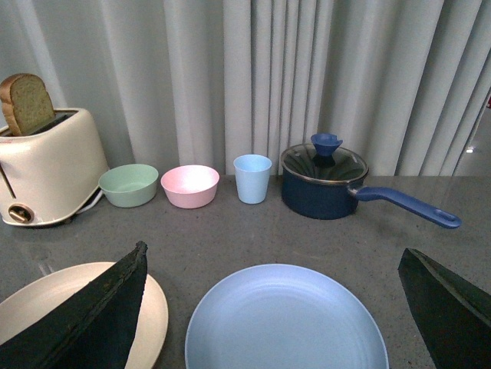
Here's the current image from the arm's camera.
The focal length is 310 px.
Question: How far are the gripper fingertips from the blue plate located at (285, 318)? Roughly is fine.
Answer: Approx. 32 centimeters.

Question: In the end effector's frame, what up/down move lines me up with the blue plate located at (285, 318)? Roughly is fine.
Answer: 27 centimeters down.

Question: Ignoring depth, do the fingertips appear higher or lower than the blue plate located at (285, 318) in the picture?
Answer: Higher.

